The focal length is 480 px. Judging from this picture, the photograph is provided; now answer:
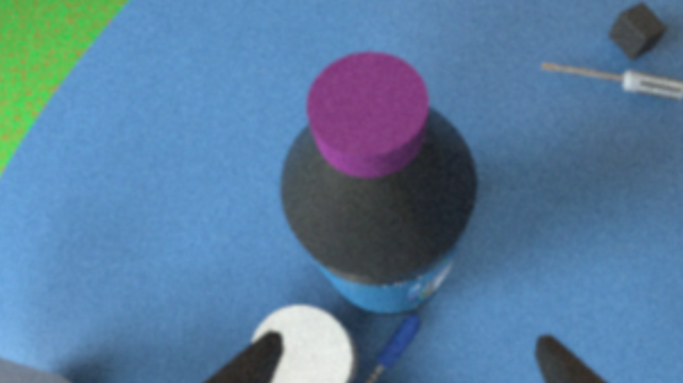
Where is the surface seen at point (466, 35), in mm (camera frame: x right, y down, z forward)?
(85, -110, 317)

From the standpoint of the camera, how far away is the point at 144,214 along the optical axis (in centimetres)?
29.8

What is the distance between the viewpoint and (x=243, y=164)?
301 mm

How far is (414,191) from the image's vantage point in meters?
0.13

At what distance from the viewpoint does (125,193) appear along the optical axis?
0.30 meters

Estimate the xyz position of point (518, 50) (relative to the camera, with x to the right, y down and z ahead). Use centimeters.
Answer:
(12.0, -9.8, 30.8)

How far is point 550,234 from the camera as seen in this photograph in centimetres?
26.1

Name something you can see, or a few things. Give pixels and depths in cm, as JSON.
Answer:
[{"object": "cube", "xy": [636, 30], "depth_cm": 27.4}, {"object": "cylinder", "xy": [309, 356], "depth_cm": 22.5}, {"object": "screwdriver", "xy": [629, 80], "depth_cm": 27.6}, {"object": "bottle", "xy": [384, 211], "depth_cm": 13.4}, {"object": "plug", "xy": [395, 345], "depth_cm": 24.1}]

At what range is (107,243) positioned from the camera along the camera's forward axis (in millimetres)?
294

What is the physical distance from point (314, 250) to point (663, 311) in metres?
0.22

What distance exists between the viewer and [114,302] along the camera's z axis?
0.916 feet

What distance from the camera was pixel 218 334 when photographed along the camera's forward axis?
265mm
